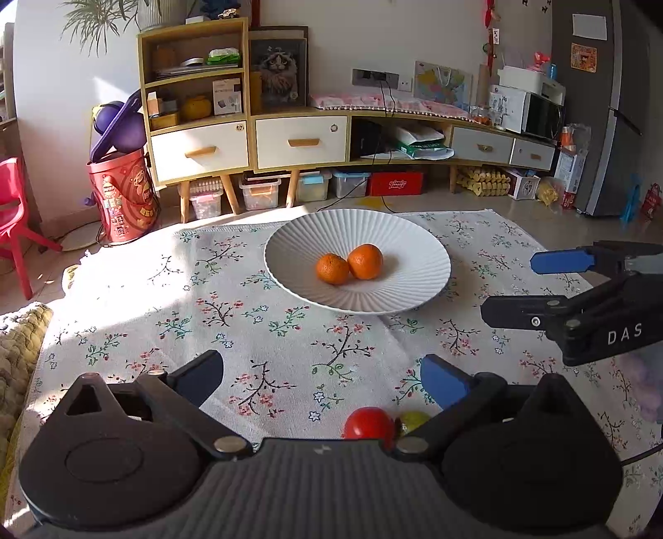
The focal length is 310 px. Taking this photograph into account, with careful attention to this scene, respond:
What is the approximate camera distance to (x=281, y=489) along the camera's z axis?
46 mm

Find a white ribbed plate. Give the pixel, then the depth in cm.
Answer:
(397, 236), 39.3 cm

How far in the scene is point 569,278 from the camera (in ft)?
1.282

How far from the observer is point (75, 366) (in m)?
0.228

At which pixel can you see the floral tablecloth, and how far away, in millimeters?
(248,331), 292 millimeters

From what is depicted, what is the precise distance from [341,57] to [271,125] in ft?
1.807

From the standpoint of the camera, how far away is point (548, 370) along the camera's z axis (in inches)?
9.92

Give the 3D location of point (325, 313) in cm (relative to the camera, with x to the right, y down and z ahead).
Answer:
(0.3, 3.0, 31.3)

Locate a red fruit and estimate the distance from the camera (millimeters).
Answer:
[368,422], 193 millimeters

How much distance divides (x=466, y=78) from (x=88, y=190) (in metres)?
2.085

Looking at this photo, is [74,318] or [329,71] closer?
[74,318]

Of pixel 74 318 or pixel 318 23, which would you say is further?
pixel 318 23

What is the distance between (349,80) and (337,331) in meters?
1.373

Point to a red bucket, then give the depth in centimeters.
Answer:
(124, 199), 97.7 centimeters

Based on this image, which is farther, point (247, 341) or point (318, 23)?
point (318, 23)

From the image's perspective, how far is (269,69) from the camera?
106.7 centimetres

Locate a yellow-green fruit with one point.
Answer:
(414, 420)

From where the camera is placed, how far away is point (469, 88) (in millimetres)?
1380

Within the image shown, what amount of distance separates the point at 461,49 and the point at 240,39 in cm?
118.4

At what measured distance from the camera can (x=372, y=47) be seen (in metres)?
1.135

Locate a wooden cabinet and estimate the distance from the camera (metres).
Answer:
(200, 125), 0.934 metres

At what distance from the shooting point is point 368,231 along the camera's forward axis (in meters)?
0.408

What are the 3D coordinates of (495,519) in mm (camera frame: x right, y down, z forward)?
(30, 40, 35)
